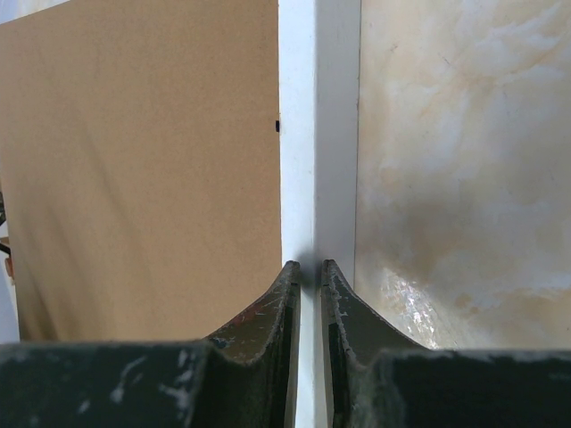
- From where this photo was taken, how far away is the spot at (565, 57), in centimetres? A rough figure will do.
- About 10 cm.
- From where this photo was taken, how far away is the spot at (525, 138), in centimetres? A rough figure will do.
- About 11 cm.
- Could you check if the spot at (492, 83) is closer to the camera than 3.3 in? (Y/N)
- N
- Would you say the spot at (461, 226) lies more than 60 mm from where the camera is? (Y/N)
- Y
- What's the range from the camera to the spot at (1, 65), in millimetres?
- I'd say 326 mm.
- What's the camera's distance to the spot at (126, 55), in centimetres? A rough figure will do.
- It's about 23 cm away.
